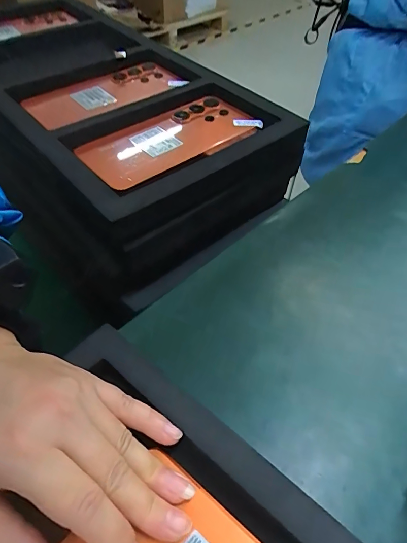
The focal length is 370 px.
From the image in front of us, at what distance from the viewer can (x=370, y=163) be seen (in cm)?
43.4

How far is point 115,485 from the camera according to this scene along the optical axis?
0.175 meters

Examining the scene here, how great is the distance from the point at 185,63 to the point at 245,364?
0.372 m

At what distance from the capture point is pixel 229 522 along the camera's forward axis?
18.5cm

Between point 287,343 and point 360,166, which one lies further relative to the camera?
point 360,166

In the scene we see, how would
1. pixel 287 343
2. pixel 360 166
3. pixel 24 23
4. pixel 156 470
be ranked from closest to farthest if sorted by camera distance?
pixel 156 470 → pixel 287 343 → pixel 360 166 → pixel 24 23

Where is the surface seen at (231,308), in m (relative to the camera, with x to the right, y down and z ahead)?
(0.022, 0.030, 0.298)

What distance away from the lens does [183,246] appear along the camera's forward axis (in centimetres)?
32.7

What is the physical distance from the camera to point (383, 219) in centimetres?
37.1

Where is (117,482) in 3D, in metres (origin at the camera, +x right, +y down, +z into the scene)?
(-0.041, 0.102, 0.177)

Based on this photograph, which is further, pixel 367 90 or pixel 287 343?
pixel 367 90

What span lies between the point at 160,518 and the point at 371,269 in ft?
0.862

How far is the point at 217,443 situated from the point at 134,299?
0.501ft

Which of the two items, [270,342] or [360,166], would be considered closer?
[270,342]

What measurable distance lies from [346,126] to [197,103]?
565 mm

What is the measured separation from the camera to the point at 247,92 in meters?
0.386

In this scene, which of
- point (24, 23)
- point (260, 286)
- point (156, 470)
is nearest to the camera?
point (156, 470)

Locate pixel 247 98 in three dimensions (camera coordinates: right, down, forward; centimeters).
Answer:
(4.6, -18.0, 38.3)

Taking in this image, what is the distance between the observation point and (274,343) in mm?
280

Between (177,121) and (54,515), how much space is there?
13.28 inches

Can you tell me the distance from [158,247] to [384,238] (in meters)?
0.224

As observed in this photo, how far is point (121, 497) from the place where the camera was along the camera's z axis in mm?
174

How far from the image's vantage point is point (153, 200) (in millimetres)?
274
